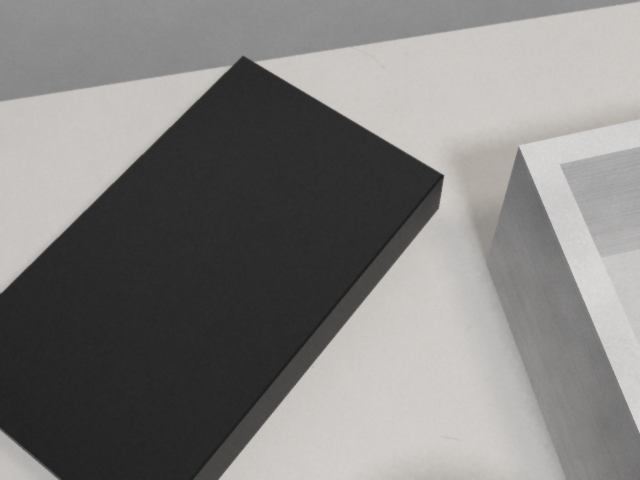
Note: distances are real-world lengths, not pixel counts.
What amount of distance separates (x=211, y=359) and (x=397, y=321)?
2.78 inches

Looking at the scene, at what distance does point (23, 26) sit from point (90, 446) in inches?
10.06

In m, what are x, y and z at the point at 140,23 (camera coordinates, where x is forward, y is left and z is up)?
(0.474, 0.091, 0.110)

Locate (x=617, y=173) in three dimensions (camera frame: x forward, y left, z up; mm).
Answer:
(285, -91, 20)

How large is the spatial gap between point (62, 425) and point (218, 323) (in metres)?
0.058

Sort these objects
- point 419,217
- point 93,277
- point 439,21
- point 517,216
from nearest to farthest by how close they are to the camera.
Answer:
1. point 517,216
2. point 93,277
3. point 419,217
4. point 439,21

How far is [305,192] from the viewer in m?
0.330

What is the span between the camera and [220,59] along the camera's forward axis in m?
0.509

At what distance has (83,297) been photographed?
0.312 metres

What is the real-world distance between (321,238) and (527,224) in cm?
7.3

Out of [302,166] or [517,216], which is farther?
[302,166]

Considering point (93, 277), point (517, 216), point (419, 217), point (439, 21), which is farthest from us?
point (439, 21)

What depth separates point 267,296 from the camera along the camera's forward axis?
1.017 ft

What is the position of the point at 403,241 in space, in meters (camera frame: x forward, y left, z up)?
(0.335, -0.030, -0.001)

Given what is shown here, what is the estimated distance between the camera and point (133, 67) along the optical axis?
502mm

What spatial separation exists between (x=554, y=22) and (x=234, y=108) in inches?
5.79

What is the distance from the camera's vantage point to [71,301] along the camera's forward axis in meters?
0.311

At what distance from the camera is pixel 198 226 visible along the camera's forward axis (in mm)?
324

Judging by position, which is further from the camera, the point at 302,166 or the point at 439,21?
the point at 439,21

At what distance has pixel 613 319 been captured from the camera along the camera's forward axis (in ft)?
0.812

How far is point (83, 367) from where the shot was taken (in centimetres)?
29.9

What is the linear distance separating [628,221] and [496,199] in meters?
0.054
